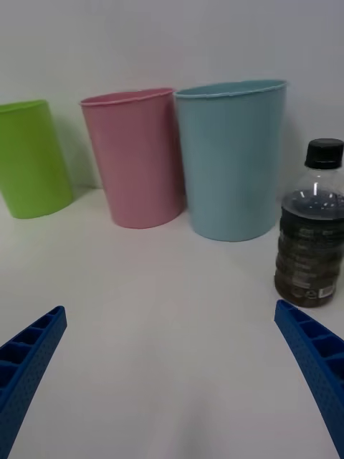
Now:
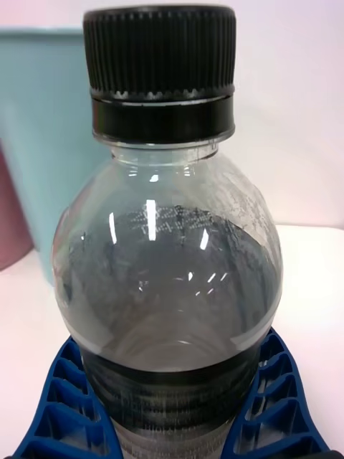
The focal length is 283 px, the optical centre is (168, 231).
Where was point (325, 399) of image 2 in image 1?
out of view
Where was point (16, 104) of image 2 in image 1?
[201, 126]
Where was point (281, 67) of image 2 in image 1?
out of view
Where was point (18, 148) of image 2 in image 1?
[196, 148]
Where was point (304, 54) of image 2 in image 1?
out of view
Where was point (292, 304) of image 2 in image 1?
out of view
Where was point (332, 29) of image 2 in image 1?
out of view
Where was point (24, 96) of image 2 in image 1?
[206, 123]
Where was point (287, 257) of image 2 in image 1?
out of view
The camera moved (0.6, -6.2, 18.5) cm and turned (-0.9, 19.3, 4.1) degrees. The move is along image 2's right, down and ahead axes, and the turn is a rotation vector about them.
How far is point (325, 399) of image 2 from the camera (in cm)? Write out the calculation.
Match in image 1: out of view, so can't triangulate
Depth ≈ 20.1 cm
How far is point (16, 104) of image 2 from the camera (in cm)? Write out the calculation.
Match in image 1: (201, 126)
Lens distortion: too large to triangulate
Depth ≈ 17.9 cm
